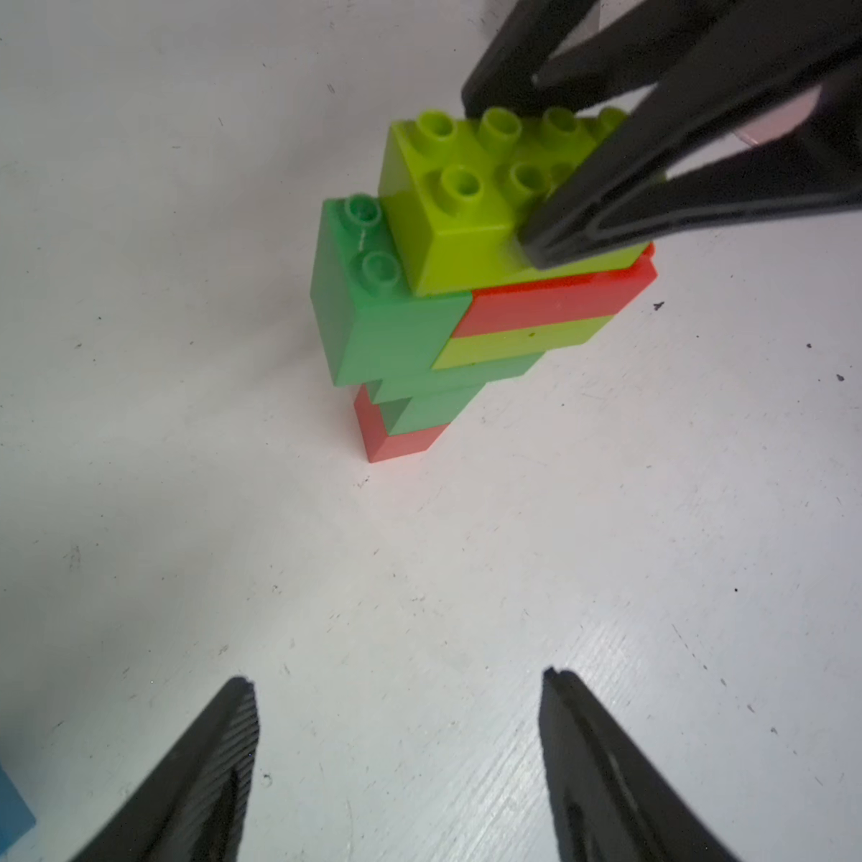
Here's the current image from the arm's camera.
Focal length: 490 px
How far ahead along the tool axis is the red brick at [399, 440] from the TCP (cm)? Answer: 13.3 centimeters
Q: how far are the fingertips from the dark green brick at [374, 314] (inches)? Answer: 3.1 inches
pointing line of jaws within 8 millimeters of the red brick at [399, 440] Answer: no
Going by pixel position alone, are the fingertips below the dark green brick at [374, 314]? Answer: yes
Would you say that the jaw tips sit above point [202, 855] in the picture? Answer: yes
